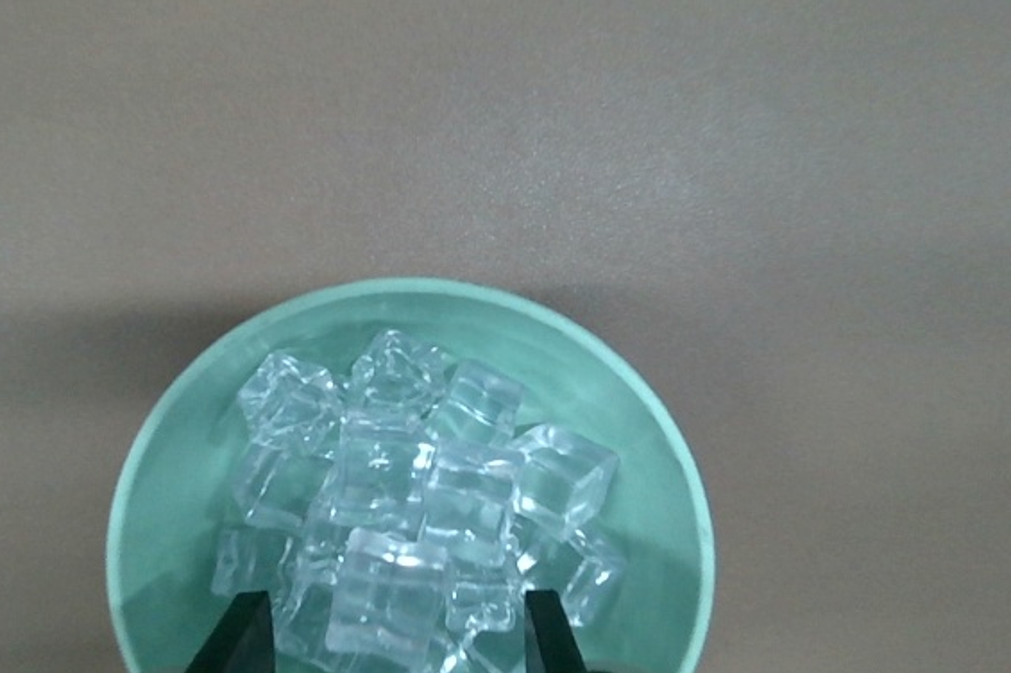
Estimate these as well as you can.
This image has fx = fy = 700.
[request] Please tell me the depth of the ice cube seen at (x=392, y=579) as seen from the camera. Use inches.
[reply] 7.2 inches
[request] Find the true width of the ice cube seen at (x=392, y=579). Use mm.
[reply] 29 millimeters
